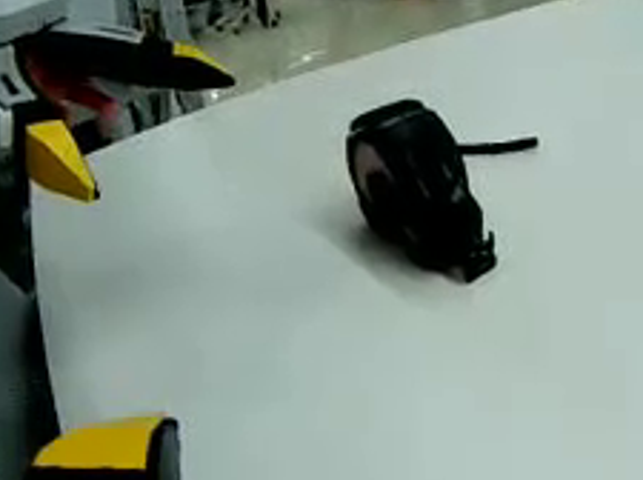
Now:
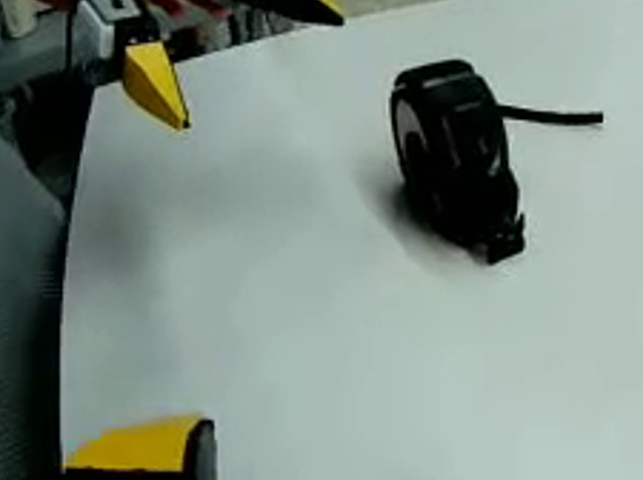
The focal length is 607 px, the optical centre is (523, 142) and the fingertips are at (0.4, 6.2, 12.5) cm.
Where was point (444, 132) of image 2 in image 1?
[409, 166]
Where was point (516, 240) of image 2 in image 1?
[488, 257]
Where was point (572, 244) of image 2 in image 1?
[537, 258]
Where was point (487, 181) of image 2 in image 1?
[452, 207]
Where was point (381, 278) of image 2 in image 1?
[357, 312]
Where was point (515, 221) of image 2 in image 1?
[484, 240]
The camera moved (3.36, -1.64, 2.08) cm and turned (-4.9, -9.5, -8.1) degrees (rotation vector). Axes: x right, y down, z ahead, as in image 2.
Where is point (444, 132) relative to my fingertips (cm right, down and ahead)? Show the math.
Match in image 1: (409, 166)
Lens distortion: small
With the camera's turn undone = (409, 166) rotated by (4.9, 9.5, 8.1) degrees = (512, 105)
Parallax in x = 512 - 444 = 68 px
Pixels from centre = 512 - 523 = -11 px
Depth = (focal length * move right - pixels from centre * move ahead) / parallax = (607 * 3.36 - (-11) * 2.08) / 68 = (2039.52 - (-22.88)) / 68 = 2062.4 / 68 = 30.3 cm
Right of the camera = (x - centre x) * depth / focal length = (444 - 523) * 30.3 / 607 = -3.9 cm
Down from the camera = (y - centre y) * depth / focal length = (132 - 142) * 30.3 / 607 = -0.5 cm
Offset = (right, down, depth) - fingertips = (-3.9, -0.5, 30.3) - (0.4, 6.2, 12.5) = (-4.3, -6.7, 17.8) cm
Between the fingers? no
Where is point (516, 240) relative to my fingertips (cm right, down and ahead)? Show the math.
Match in image 1: (488, 257)
Lens distortion: small
With the camera's turn undone = (488, 257) rotated by (4.9, 9.5, 8.1) degrees = (576, 205)
Parallax in x = 576 - 516 = 60 px
Pixels from centre = 576 - 523 = 53 px
Depth = (focal length * move right - pixels from centre * move ahead) / parallax = (607 * 3.36 - 53 * 2.08) / 60 = (2039.52 - 110.24) / 60 = 1929.28 / 60 = 32.2 cm
Right of the camera = (x - centre x) * depth / focal length = (516 - 523) * 32.2 / 607 = -0.4 cm
Down from the camera = (y - centre y) * depth / focal length = (240 - 142) * 32.2 / 607 = 5.2 cm
Offset = (right, down, depth) - fingertips = (-0.4, 5.2, 32.2) - (0.4, 6.2, 12.5) = (-0.8, -1.0, 19.7) cm
Between the fingers? no
